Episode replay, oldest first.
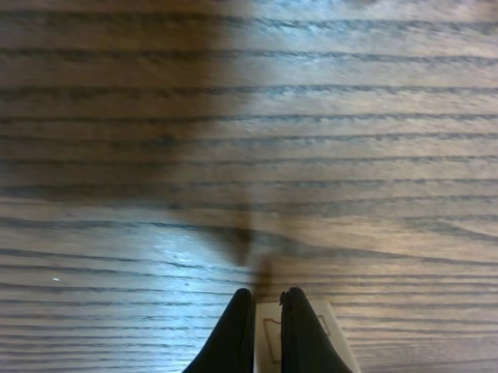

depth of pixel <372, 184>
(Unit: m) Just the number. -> 0.099
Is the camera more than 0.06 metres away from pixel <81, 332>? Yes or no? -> yes
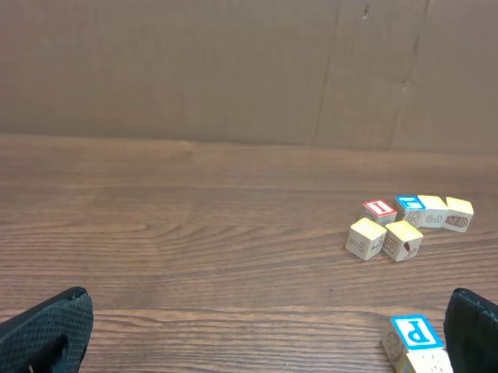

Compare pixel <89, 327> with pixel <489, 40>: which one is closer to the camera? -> pixel <89, 327>
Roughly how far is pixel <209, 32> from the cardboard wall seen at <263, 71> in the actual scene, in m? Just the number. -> 0.105
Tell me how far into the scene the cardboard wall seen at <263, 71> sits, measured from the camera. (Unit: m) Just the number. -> 0.562
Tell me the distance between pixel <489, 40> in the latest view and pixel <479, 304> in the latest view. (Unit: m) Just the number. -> 0.647
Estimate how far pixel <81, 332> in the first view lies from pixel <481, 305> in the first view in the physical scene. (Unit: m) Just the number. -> 0.150
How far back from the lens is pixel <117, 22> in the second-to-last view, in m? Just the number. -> 0.072
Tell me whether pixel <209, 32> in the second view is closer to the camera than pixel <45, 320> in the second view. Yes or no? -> no
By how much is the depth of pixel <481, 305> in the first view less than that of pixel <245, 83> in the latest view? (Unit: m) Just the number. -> 0.439
